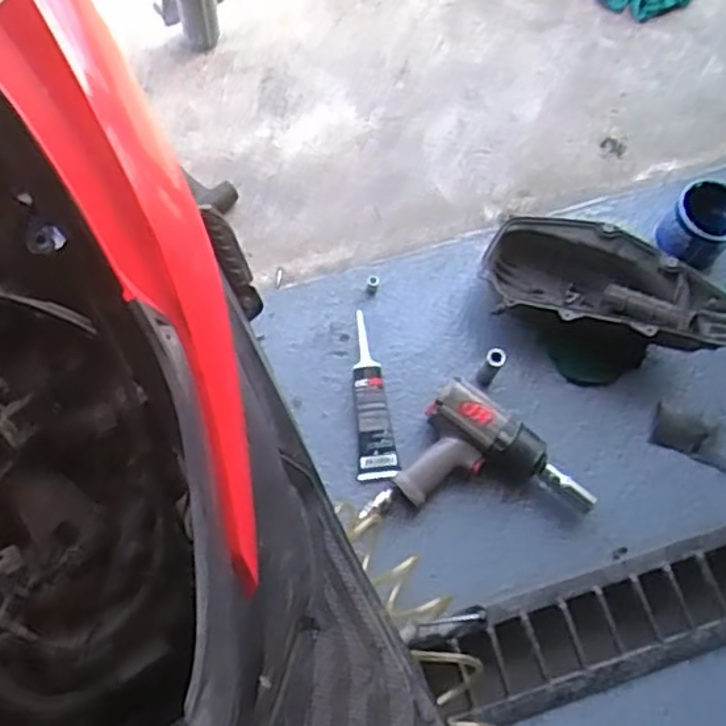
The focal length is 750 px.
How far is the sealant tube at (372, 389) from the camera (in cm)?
106.7
